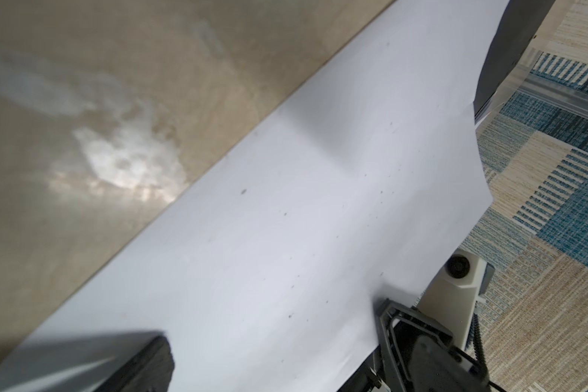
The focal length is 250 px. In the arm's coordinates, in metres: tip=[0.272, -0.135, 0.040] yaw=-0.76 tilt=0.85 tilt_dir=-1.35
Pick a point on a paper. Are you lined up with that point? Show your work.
Paper: pixel (298, 224)
Going straight down, the gripper lands at: (255, 304)
Offset right in the image ~ 0.026 m
Offset up in the image ~ 0.028 m
Image right, in the arm's axes = (cos(yaw), sin(yaw)) = (cos(-0.76), sin(-0.76)) = (0.725, -0.689)
Image up, in the arm's axes = (-sin(yaw), cos(yaw)) = (0.689, 0.725)
Move = offset right * image right + offset up * image up = 0.026 * (0.725, -0.689) + 0.028 * (0.689, 0.725) = (0.038, 0.002) m
New position = tip + move = (0.272, -0.135) + (0.038, 0.002) = (0.310, -0.133) m
Distance to move = sqrt(0.038**2 + 0.002**2) = 0.038 m
Lined up (within 0.02 m)? 0.038 >= 0.02, so no
